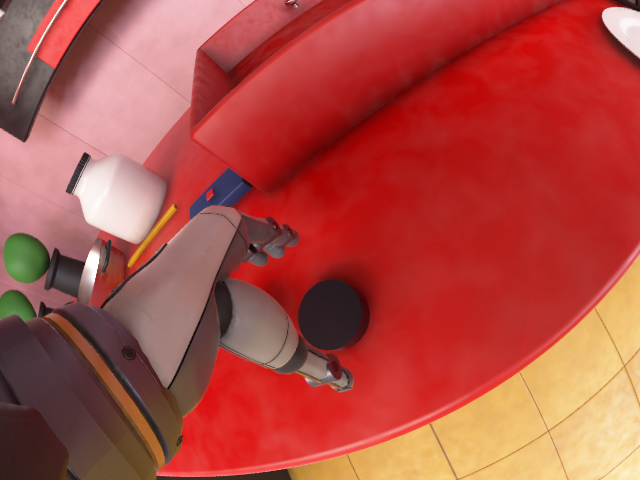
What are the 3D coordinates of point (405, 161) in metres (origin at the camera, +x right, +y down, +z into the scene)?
(0.084, -0.078, 0.250)

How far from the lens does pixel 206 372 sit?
0.244 ft

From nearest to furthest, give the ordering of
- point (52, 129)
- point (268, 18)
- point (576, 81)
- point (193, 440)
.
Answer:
point (576, 81)
point (193, 440)
point (268, 18)
point (52, 129)

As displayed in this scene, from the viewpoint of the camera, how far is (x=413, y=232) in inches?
8.72

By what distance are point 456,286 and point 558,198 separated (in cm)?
11.8

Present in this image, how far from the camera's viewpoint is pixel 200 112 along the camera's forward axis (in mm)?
272

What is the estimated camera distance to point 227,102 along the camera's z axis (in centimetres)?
22.5

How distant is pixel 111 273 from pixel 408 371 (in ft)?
2.103

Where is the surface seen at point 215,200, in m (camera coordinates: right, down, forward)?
(-0.151, -0.057, 0.368)

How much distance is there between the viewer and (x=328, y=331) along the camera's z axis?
0.210 metres

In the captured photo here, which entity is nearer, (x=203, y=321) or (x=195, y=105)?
(x=203, y=321)

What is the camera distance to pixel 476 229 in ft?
0.632

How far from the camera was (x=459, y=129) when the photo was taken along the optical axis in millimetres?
229

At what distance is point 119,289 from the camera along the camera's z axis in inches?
2.71

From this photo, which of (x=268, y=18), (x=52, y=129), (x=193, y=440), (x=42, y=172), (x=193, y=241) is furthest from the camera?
(x=42, y=172)

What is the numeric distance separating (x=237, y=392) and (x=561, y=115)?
447 millimetres

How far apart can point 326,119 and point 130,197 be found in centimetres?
43.8

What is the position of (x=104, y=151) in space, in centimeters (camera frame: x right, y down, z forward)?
(-111.8, -45.9, 103.5)

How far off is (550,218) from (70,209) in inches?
77.52

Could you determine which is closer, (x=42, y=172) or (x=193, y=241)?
(x=193, y=241)

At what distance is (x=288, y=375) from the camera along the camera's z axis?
23.2cm

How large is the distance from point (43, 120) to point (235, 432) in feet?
5.138

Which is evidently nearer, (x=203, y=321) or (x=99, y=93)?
(x=203, y=321)
